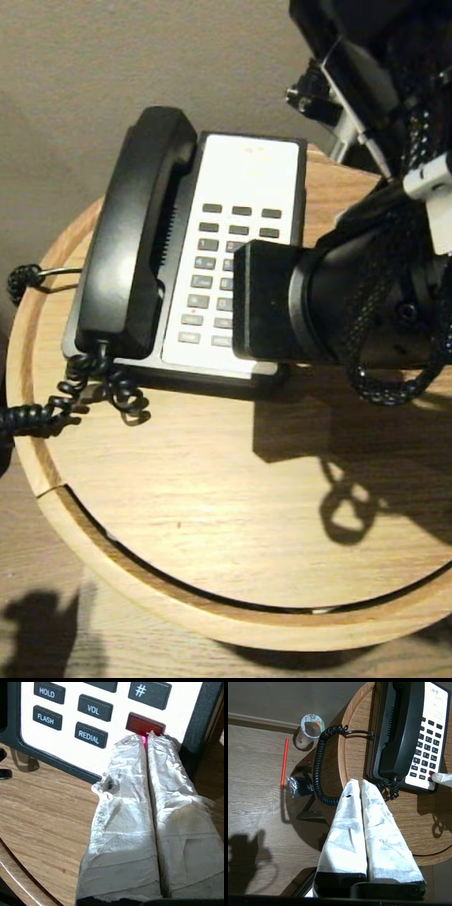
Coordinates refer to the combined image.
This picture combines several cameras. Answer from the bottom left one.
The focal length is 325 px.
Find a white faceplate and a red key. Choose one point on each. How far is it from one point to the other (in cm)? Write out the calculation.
White faceplate: pixel (194, 684), depth ≈ 10.7 cm
Red key: pixel (144, 723), depth ≈ 12.1 cm
Offset across the image ≈ 1.9 cm
Depth offset = 12.1 - 10.7 = 1.4 cm
Straight-line distance = √(offset across the image² + depth offset²) = √(1.9² + 1.4²) = 2.4 cm
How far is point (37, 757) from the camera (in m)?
0.152
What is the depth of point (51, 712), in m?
0.137
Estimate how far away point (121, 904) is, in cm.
6.8
